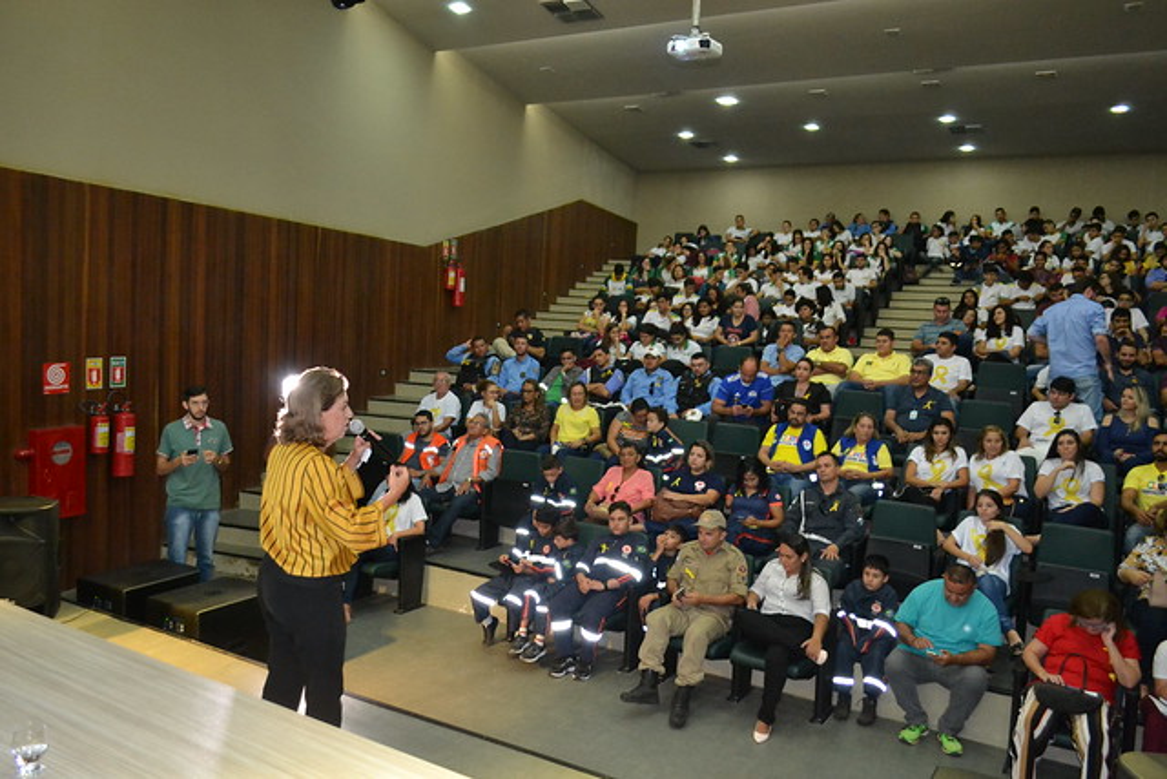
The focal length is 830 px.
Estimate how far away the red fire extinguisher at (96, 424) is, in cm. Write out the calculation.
Edge pixels: (96, 400), (101, 455)
Physical span ≈ 38.5 cm
Span in the image = √((101 - 96)² + (455 - 400)²) = 55 px
Depth = focal length · physical span / span in the image = 830 · 38.5 / 55 = 581.0 cm
